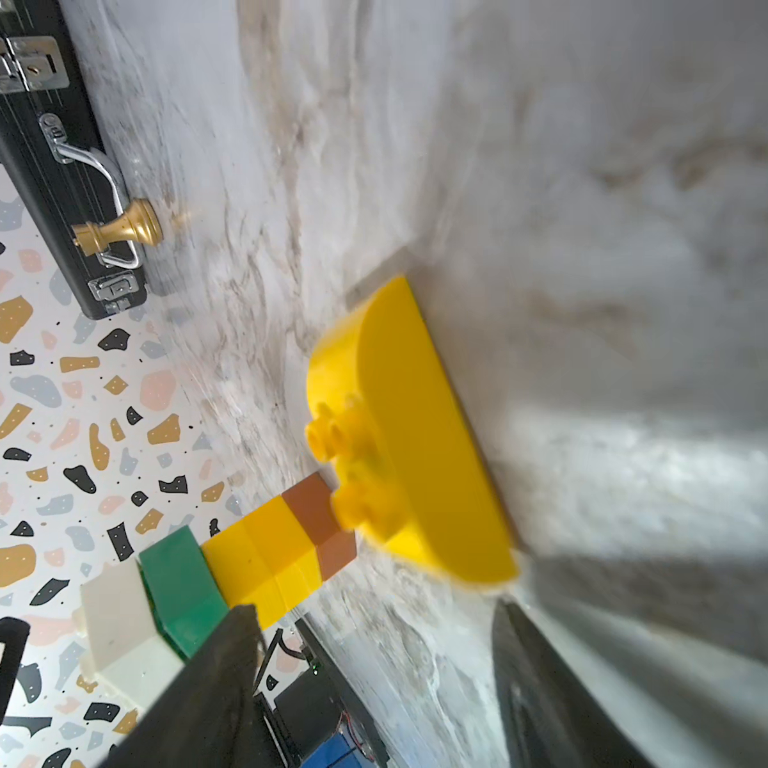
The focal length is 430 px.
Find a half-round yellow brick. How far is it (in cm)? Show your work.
Location: (410, 432)
Endpoints: (337, 477), (469, 423)
Span in pixels = sqrt((469 - 337)^2 + (477 - 423)^2) = 143 px
Actual span: about 2.9 cm
Distance = focal length * actual span / span in pixels = 430 * 2.9 / 143 = 8.7 cm
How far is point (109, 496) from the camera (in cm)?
66.1
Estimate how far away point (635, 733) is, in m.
0.087
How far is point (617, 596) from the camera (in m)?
0.075
